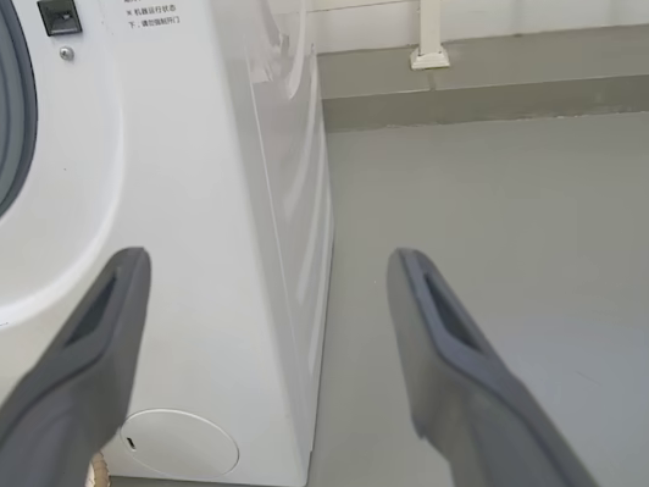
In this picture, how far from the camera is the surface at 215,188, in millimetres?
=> Approx. 344 mm.
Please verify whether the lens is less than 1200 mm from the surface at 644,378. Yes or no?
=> Yes.
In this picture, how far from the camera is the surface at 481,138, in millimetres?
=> Approx. 1048 mm.
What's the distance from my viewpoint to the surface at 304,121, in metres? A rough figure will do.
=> Approx. 0.54 m.
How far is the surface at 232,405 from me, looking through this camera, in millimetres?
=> Approx. 467 mm.
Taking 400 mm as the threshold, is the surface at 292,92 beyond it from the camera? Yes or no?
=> Yes.
